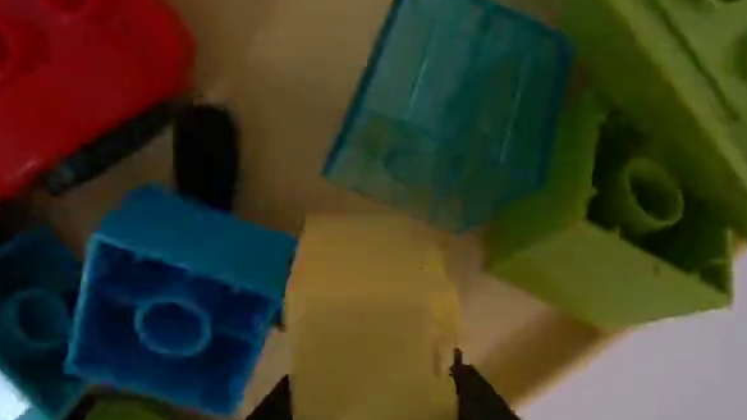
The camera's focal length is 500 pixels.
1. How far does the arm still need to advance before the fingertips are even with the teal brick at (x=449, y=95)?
about 14 mm
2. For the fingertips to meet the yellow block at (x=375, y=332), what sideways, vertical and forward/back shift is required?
left by 1 mm, then up by 29 mm, then back by 16 mm
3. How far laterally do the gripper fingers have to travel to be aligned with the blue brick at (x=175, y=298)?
left by 35 mm
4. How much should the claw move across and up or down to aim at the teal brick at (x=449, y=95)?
right by 12 mm, then up by 54 mm
